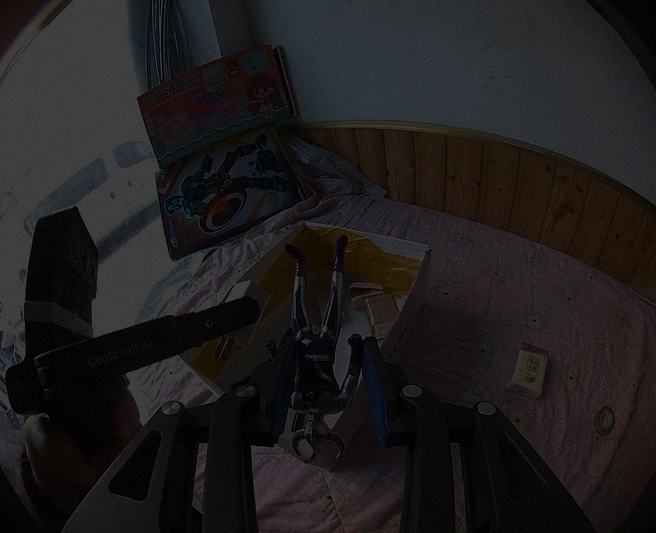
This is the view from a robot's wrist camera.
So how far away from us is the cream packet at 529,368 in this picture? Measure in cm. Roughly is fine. 25 centimeters
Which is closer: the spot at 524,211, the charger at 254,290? The charger at 254,290
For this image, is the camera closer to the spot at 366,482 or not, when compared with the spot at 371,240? Yes
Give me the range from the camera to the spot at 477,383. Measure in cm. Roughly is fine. 28 centimeters
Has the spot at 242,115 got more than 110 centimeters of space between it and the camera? No
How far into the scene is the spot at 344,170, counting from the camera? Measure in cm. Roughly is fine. 72 centimeters
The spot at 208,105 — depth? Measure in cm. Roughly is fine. 59 centimeters
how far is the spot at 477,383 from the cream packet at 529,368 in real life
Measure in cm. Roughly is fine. 8 centimeters
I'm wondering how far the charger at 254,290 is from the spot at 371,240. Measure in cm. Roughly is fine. 25 centimeters
